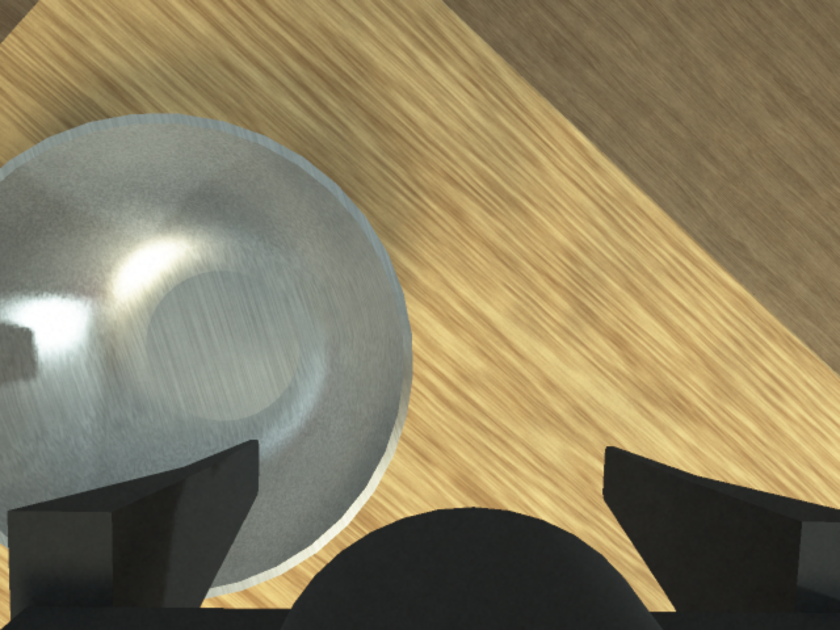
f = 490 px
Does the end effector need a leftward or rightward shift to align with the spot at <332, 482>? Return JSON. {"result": "left"}
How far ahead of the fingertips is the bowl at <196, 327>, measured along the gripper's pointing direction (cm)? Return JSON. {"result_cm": 5.7}
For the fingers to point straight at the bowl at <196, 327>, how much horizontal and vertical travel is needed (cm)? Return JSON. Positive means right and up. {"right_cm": -9.5, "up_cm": 3.9}
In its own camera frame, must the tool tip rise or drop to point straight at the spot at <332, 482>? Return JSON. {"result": "down"}
